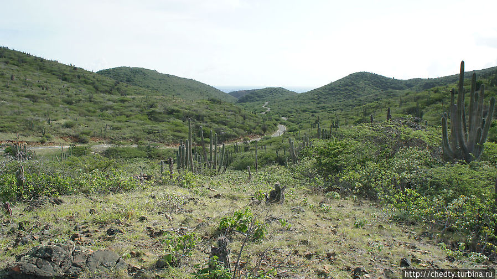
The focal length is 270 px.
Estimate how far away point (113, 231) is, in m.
5.01
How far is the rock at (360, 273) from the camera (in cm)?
407.4
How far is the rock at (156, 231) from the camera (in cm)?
514.8
